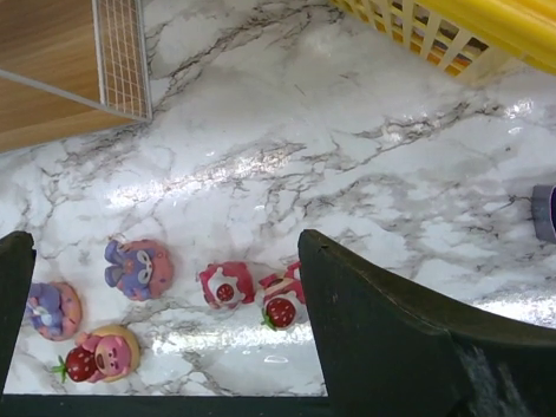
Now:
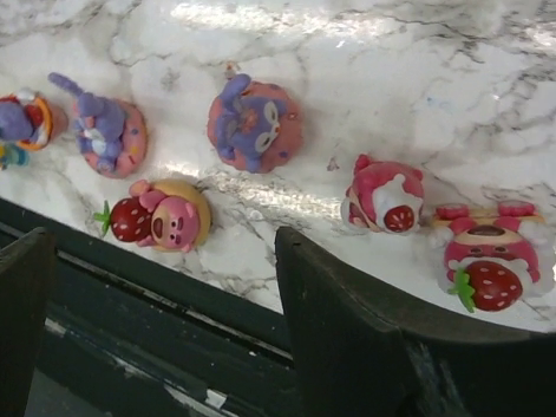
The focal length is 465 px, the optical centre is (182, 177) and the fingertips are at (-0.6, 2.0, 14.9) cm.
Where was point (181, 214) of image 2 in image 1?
[113, 345]
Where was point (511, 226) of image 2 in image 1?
[290, 275]
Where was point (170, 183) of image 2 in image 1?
[103, 328]
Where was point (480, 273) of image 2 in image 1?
[270, 306]
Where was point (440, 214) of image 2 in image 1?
[261, 283]
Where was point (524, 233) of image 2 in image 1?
[296, 276]
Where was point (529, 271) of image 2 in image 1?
[297, 296]
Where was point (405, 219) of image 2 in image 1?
[225, 291]
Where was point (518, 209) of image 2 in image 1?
[294, 265]
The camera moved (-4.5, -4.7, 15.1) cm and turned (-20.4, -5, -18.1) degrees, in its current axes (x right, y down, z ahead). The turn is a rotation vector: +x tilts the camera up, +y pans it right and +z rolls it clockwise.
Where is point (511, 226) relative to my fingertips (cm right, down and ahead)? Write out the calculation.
Match in image 1: (290, 275)
Lens distortion: small
Corrected for the turn = (290, 275) rotated by (20.4, 5, 18.1) degrees = (320, 146)
Disparity in x = 320 - 511 = -191 px
Pixels from centre = 320 - 182 = 138 px
Depth = (focal length × move right - pixels from centre × move ahead) / disparity = (465 × (-4.5) - 138 × 15.1) / (-191) = (-2092.5 - 2083.8) / (-191) = -4176.3 / (-191) = 21.9 cm
Right of the camera ≈ 15.8 cm
Down from the camera ≈ 2.3 cm
From the fingertips = (right, down, depth) - fingertips = (15.8, 2.3, 21.9) - (-0.6, 2.0, 14.9) = (16.4, 0.3, 7.0) cm
Between the fingers? no
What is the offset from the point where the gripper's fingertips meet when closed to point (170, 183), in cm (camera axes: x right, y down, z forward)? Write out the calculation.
Match in image 1: (103, 328)
Lens distortion: small
Corrected for the turn = (103, 328) rotated by (20.4, 5, 18.1) degrees = (131, 135)
Disparity in y = 135 - 183 = -48 px
Pixels from centre = 135 - 177 = -42 px
Depth = (focal length × move down - pixels from centre × move ahead) / disparity = (465 × (-4.7) - (-42) × 15.1) / (-48) = (-2185.5 - (-634.2)) / (-48) = -1551.3 / (-48) = 32.3 cm
Right of the camera = (x - centre x) × depth / focal length = (170 - 182) × 32.3 / 465 = -0.8 cm
Down from the camera = (y - centre y) × depth / focal length = (183 - 177) × 32.3 / 465 = 0.4 cm
From the fingertips = (right, down, depth) - fingertips = (-0.8, 0.4, 32.3) - (-0.6, 2.0, 14.9) = (-0.2, -1.6, 17.4) cm
Between the fingers? no
